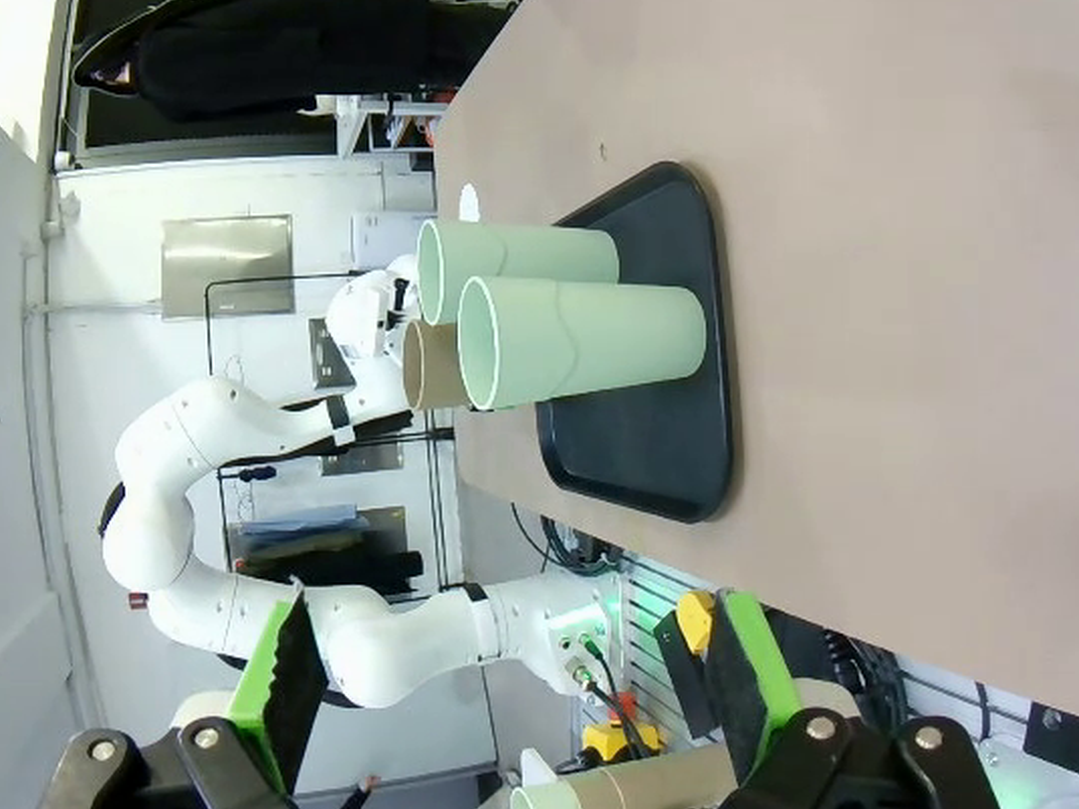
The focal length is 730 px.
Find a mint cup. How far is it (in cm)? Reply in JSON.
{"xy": [456, 249], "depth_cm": 54.8}
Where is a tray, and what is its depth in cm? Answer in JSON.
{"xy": [644, 448], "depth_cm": 59.4}
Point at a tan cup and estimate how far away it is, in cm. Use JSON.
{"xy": [434, 378], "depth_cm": 66.5}
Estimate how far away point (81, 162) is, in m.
3.76
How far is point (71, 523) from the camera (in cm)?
378.4
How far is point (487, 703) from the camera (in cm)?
439.6
